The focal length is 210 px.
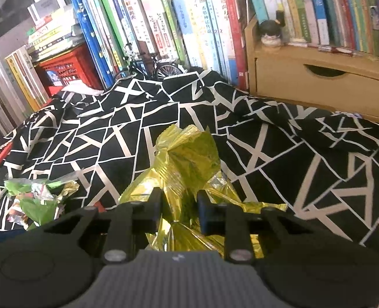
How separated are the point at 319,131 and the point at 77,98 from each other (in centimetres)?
52.1

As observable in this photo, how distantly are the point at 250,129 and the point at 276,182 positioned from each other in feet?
0.328

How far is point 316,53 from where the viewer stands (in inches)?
10.96

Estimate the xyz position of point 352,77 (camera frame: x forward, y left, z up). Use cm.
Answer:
(25.3, -26.1, 11.5)

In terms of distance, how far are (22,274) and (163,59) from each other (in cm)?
44.0

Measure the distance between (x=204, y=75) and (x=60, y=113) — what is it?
34.9 cm

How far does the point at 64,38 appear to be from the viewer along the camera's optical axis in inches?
15.51

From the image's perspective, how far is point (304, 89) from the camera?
306 millimetres

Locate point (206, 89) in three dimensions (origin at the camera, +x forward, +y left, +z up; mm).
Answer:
(384, -32, 117)

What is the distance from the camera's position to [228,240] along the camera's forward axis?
67mm

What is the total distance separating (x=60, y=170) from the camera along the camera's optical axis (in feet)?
1.154

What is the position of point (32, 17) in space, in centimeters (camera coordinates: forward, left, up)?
(52.7, 59.1, 50.7)

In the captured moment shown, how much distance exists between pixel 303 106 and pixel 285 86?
46 mm

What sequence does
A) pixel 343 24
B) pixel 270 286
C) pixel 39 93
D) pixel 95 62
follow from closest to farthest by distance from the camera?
pixel 270 286 < pixel 343 24 < pixel 95 62 < pixel 39 93

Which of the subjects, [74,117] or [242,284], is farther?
[74,117]

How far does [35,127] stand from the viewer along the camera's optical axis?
39.8cm

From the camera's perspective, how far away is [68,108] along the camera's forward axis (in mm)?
462

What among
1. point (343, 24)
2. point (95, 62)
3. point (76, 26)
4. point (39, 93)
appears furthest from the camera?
point (39, 93)

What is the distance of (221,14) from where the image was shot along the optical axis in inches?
12.26

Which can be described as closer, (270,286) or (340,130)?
(270,286)

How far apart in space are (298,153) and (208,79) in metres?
0.209

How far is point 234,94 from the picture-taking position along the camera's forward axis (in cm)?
33.4

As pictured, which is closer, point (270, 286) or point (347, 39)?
point (270, 286)
